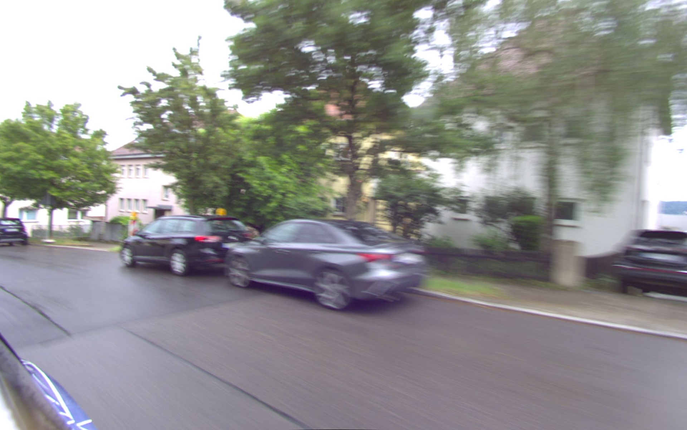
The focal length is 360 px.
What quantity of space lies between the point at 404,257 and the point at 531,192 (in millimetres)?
11381

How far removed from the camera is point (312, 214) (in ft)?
58.1

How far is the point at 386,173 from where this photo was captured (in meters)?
11.7

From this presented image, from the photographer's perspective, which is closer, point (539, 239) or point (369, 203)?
point (539, 239)

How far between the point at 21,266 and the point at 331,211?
11.5 metres

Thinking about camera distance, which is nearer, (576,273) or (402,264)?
(402,264)

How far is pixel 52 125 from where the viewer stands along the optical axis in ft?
73.2

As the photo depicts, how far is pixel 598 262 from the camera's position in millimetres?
9822

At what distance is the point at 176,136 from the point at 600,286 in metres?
14.6

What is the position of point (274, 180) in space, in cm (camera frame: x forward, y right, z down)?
(1632, -289, -149)

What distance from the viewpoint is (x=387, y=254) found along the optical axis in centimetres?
533

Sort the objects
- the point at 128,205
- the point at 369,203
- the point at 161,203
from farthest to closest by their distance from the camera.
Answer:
the point at 128,205, the point at 161,203, the point at 369,203

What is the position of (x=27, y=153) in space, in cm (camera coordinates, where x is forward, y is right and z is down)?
(1964, -1712, -322)

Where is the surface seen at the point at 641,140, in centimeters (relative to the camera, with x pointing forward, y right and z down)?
(737, 626, -147)

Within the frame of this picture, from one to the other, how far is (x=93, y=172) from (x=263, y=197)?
1297cm

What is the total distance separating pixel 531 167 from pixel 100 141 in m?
24.4

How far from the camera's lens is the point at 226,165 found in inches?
573

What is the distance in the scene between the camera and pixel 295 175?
691 inches

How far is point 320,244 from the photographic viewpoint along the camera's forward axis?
5888 millimetres

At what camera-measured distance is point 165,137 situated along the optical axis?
13527 millimetres

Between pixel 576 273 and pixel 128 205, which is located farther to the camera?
pixel 128 205

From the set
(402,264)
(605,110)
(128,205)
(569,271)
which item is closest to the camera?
(402,264)

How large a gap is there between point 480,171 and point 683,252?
888 centimetres
